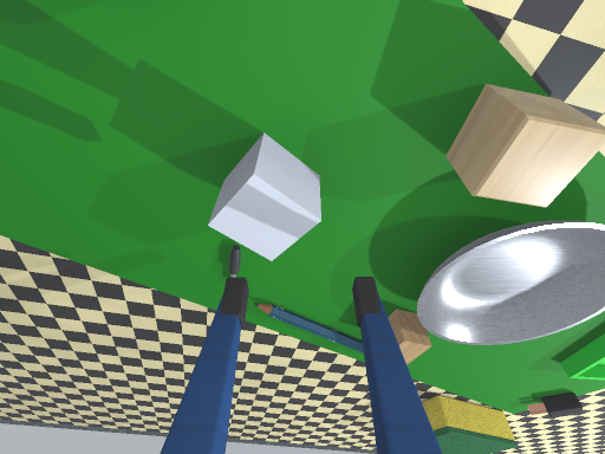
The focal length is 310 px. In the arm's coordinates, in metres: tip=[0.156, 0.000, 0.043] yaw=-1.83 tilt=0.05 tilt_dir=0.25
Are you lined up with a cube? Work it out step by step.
Cube: pixel (267, 200)
Going straight down, the gripper lands at: (302, 207)
Offset right in the image ≈ -0.013 m
Offset up in the image ≈ 0.031 m
Image right, in the arm's axes = (cos(yaw), sin(yaw)) = (cos(-1.83), sin(-1.83)) = (-0.256, -0.967)
Image up, in the arm's axes = (-sin(yaw), cos(yaw)) = (0.967, -0.256)
Move = offset right × image right + offset up × image up = -0.013 × (-0.256, -0.967) + 0.031 × (0.967, -0.256) = (0.033, 0.005) m
New position = tip + move = (0.156, 0.000) + (0.033, 0.005) = (0.189, 0.005) m
Length of the move = √(0.033² + 0.005²) = 0.033 m
Lined up (within 0.02 m)? 0.033 ≥ 0.02, so no
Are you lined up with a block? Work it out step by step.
Block: pixel (409, 333)
Going straight down, the gripper lands at: (302, 207)
Offset right in the image ≈ 0.077 m
Offset up in the image ≈ -0.098 m
Image right, in the arm's axes = (cos(yaw), sin(yaw)) = (cos(-1.83), sin(-1.83)) = (-0.256, -0.967)
Image up, in the arm's axes = (-sin(yaw), cos(yaw)) = (0.967, -0.256)
Move = offset right × image right + offset up × image up = 0.077 × (-0.256, -0.967) + (-0.098) × (0.967, -0.256) = (-0.114, -0.049) m
New position = tip + move = (0.156, 0.000) + (-0.114, -0.049) = (0.042, -0.049) m
Length of the move = √((-0.114)² + (-0.049)²) = 0.124 m
Lined up (within 0.02 m)? 0.124 ≥ 0.02, so no
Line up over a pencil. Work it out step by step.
Pencil: pixel (311, 326)
Going straight down, the gripper lands at: (302, 207)
Offset right in the image ≈ 0.008 m
Offset up in the image ≈ -0.112 m
Image right, in the arm's axes = (cos(yaw), sin(yaw)) = (cos(-1.83), sin(-1.83)) = (-0.256, -0.967)
Image up, in the arm's axes = (-sin(yaw), cos(yaw)) = (0.967, -0.256)
Move = offset right × image right + offset up × image up = 0.008 × (-0.256, -0.967) + (-0.112) × (0.967, -0.256) = (-0.110, 0.021) m
New position = tip + move = (0.156, 0.000) + (-0.110, 0.021) = (0.046, 0.021) m
Length of the move = √((-0.110)² + 0.021²) = 0.112 m
Lined up to begin with (within 0.02 m)? 0.112 ≥ 0.02, so no
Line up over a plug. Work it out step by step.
Plug: pixel (234, 260)
Going straight down, the gripper lands at: (302, 207)
Offset right in the image ≈ -0.041 m
Offset up in the image ≈ -0.037 m
Image right, in the arm's axes = (cos(yaw), sin(yaw)) = (cos(-1.83), sin(-1.83)) = (-0.256, -0.967)
Image up, in the arm's axes = (-sin(yaw), cos(yaw)) = (0.967, -0.256)
Move = offset right × image right + offset up × image up = -0.041 × (-0.256, -0.967) + (-0.037) × (0.967, -0.256) = (-0.025, 0.049) m
New position = tip + move = (0.156, 0.000) + (-0.025, 0.049) = (0.131, 0.049) m
Length of the move = √((-0.025)² + 0.049²) = 0.055 m
Lined up to begin with (within 0.02 m)? 0.055 ≥ 0.02, so no
